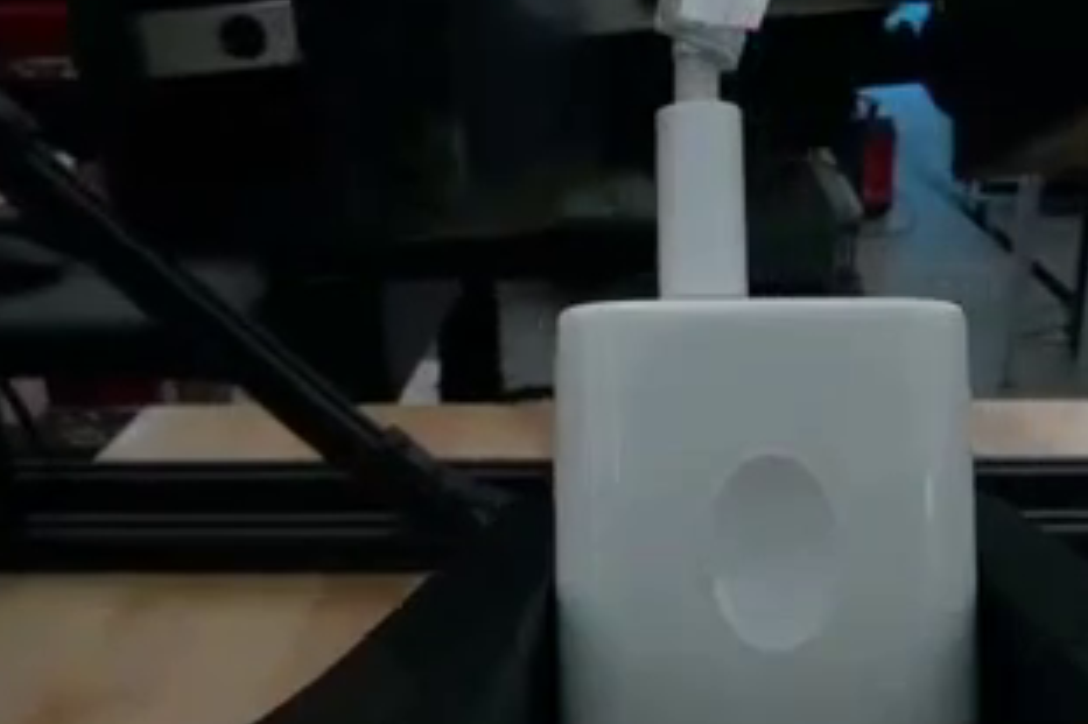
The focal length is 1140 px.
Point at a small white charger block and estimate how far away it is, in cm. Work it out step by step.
Pixel: (760, 414)
Edges: (557, 568), (970, 568)
Apparent span = 970 - 557 = 413 px
Actual span ≈ 3.1 cm
Depth = focal length × actual span / apparent span = 1140 × 3.1 / 413 = 8.6 cm
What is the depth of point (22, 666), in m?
0.449
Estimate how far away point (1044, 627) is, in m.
0.076
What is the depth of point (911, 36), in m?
0.186
